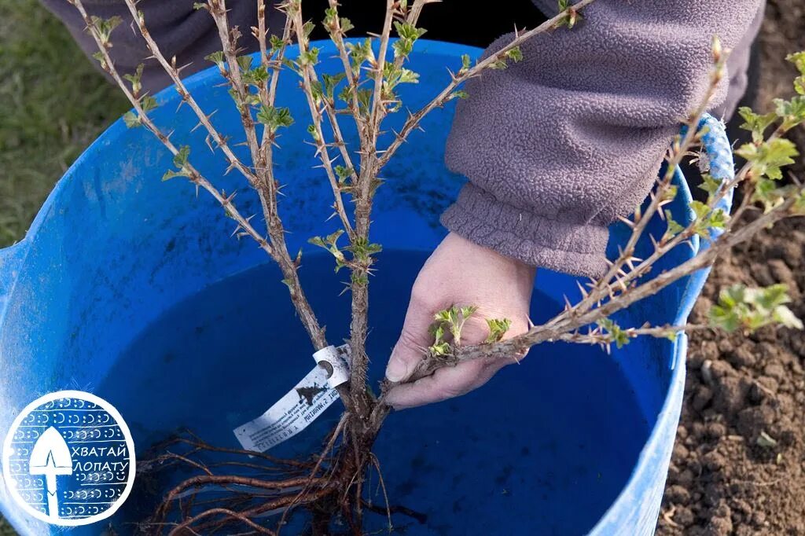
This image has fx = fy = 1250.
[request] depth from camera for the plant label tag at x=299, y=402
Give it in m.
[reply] It's about 0.932 metres away.
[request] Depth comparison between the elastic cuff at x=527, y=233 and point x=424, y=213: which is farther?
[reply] That would be point x=424, y=213.
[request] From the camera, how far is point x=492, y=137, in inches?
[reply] 31.3 inches.
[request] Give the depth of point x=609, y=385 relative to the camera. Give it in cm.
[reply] Looks like 101.1 centimetres.
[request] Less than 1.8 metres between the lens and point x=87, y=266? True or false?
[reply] true
